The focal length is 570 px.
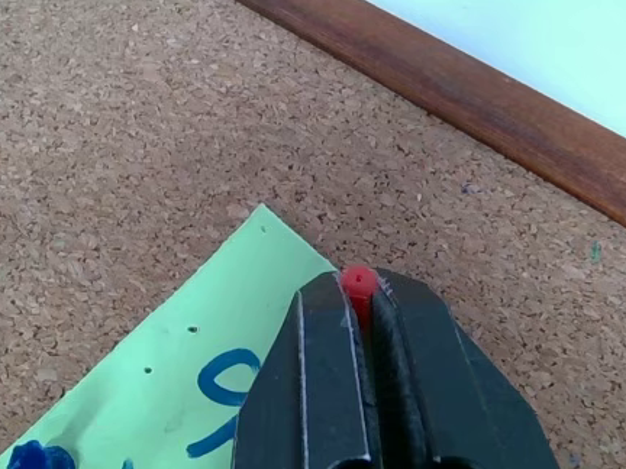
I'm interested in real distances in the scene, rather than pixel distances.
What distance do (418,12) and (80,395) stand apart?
0.424 ft

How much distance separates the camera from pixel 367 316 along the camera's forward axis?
3.62 inches

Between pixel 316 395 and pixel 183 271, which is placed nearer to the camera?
pixel 316 395

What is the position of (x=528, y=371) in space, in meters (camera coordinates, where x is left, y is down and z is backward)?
(-0.038, 0.024, -0.102)

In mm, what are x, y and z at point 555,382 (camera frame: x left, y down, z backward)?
(-42, 26, -101)

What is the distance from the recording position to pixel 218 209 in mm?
117

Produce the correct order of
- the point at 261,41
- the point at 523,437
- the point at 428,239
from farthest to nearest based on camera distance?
the point at 261,41 > the point at 428,239 > the point at 523,437

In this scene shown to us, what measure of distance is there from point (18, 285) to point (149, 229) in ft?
0.09

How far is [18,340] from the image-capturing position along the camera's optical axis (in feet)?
0.34

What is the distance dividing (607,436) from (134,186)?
100mm

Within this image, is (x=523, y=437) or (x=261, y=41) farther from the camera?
(x=261, y=41)

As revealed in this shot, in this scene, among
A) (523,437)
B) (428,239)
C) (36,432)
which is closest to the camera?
(523,437)

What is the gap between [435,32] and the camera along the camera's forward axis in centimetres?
15.7

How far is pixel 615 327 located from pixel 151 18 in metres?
0.13

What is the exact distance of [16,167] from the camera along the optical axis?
0.12 m

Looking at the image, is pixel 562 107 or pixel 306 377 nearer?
pixel 306 377

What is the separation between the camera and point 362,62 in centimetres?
13.6

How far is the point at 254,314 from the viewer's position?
4.13 inches

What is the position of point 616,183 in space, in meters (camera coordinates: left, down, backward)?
(-0.062, -0.010, -0.120)

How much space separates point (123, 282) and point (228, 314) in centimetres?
2.2

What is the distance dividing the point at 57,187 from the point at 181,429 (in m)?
0.06

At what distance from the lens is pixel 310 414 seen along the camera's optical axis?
62 millimetres

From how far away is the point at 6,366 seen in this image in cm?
10.0
